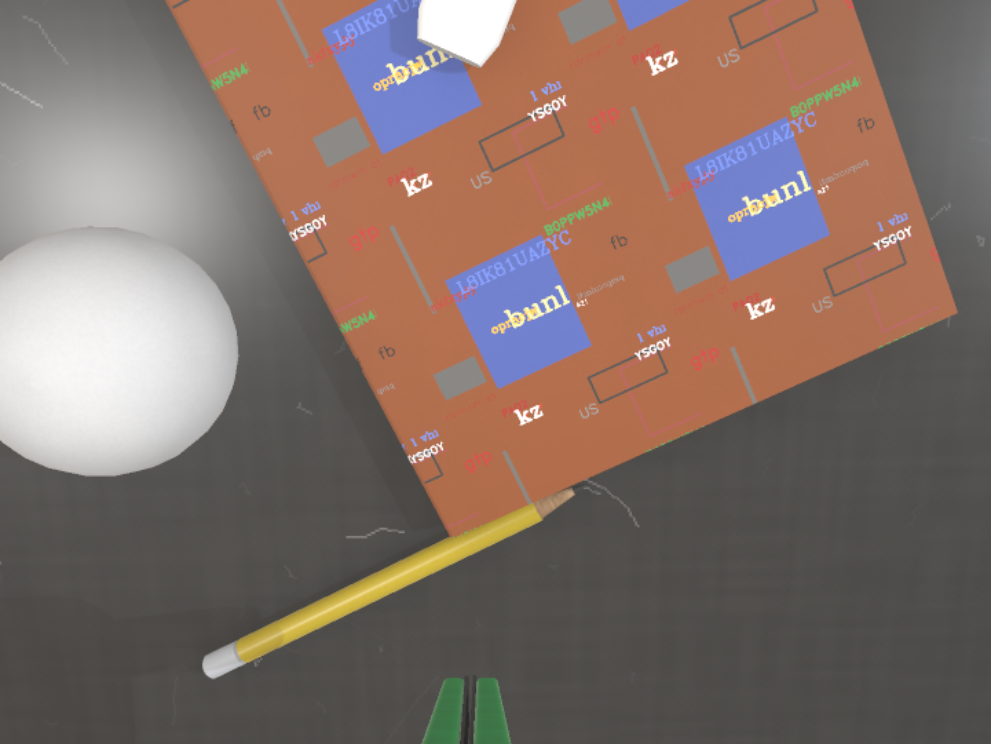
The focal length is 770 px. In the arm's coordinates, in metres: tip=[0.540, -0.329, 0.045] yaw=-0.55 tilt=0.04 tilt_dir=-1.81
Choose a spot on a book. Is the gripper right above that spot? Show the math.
Book: pixel (578, 217)
Going straight down, the gripper lands at: (475, 574)
Gap right in the picture ≈ 0.027 m
Gap up in the picture ≈ 0.101 m
Picture right, in the arm's axes = (cos(yaw), sin(yaw)) = (cos(-0.55), sin(-0.55)) = (0.853, -0.523)
Picture up, in the arm's axes = (-sin(yaw), cos(yaw)) = (0.523, 0.853)
Move = gap right × picture right + gap up × picture up = 0.027 × (0.853, -0.523) + 0.101 × (0.523, 0.853) = (0.076, 0.072) m
Target = tip + move = (0.540, -0.329) + (0.076, 0.072) = (0.616, -0.257) m
Distance to move = √(0.076² + 0.072²) = 0.105 m
Lined up (within 0.02 m)? 0.105 ≥ 0.02, so no
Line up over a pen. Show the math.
Pen: pixel (379, 586)
Going straight down, the gripper lands at: (475, 574)
Gap right in the picture ≈ -0.027 m
Gap up in the picture ≈ 0.000 m
Picture right, in the arm's axes = (cos(yaw), sin(yaw)) = (cos(-0.55), sin(-0.55)) = (0.853, -0.523)
Picture up, in the arm's axes = (-sin(yaw), cos(yaw)) = (0.523, 0.853)
Move = gap right × picture right + gap up × picture up = -0.027 × (0.853, -0.523) + 0.000 × (0.523, 0.853) = (-0.023, 0.014) m
Target = tip + move = (0.540, -0.329) + (-0.023, 0.014) = (0.517, -0.315) m
Distance to move = √((-0.023)² + 0.014²) = 0.027 m
Lined up already (within 0.02 m)? 0.027 ≥ 0.02, so no
